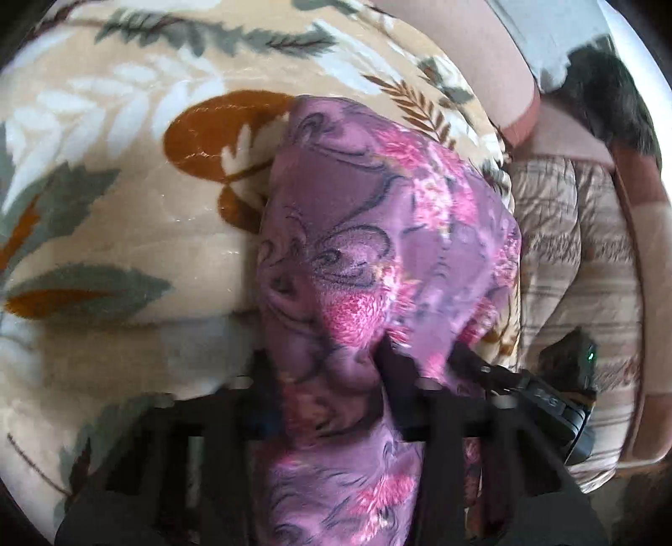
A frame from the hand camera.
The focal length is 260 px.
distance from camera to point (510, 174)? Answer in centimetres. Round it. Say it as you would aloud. forty-one centimetres
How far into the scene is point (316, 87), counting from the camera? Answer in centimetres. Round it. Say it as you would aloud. fifteen centimetres
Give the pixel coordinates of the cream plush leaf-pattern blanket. (126, 235)
